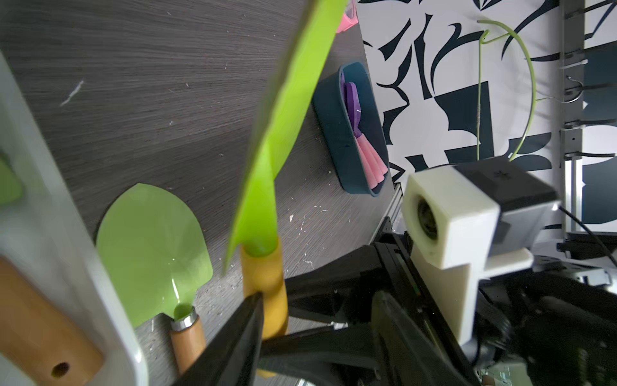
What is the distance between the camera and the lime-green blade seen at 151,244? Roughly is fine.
7in

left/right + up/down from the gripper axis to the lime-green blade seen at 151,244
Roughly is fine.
5in to the left, then 1in down

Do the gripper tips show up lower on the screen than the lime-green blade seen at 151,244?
yes

